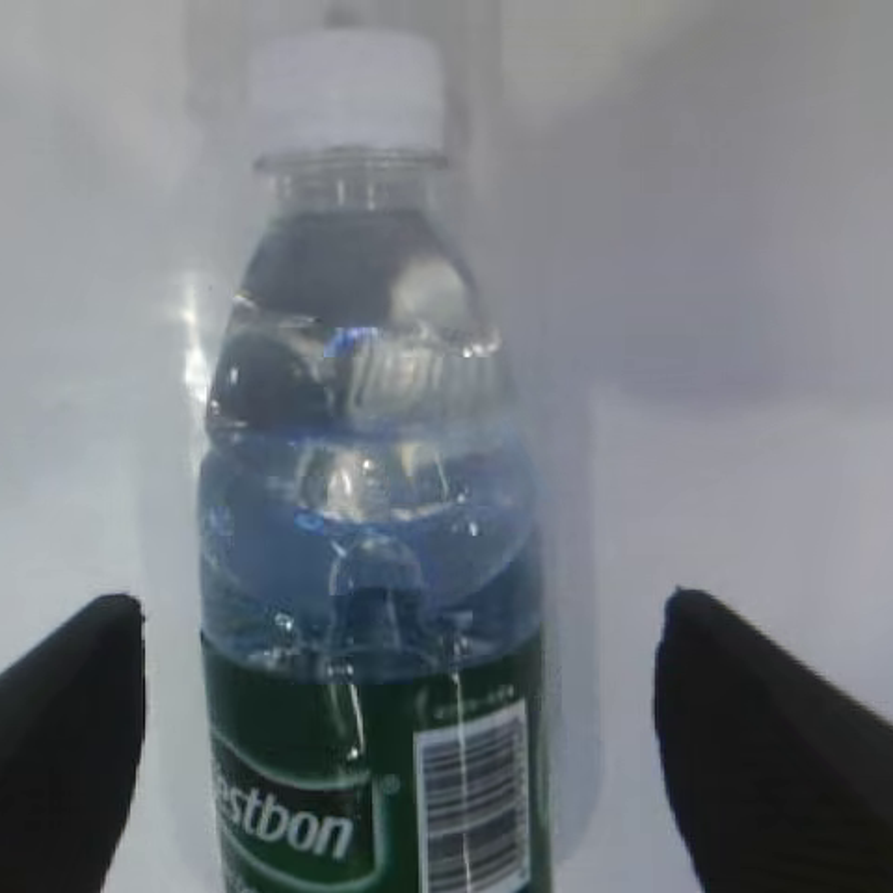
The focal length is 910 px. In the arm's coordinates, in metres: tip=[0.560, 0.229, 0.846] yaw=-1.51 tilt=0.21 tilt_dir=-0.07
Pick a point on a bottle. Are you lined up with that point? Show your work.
Bottle: at (369, 501)
Going straight down, the gripper lands at: (394, 592)
Offset right in the picture ≈ -0.003 m
Offset up in the picture ≈ 0.013 m
Picture right, in the arm's axes = (cos(yaw), sin(yaw)) = (cos(-1.51), sin(-1.51)) = (0.061, -0.998)
Picture up, in the arm's axes = (-sin(yaw), cos(yaw)) = (0.998, 0.061)
Move = offset right * picture right + offset up * picture up = -0.003 * (0.061, -0.998) + 0.013 * (0.998, 0.061) = (0.013, 0.004) m
Goal = tip + move = (0.560, 0.229) + (0.013, 0.004) = (0.573, 0.233) m
Length of the move = sqrt(0.013^2 + 0.004^2) = 0.014 m
Lined up (within 0.02 m)? 0.014 < 0.02, so yes
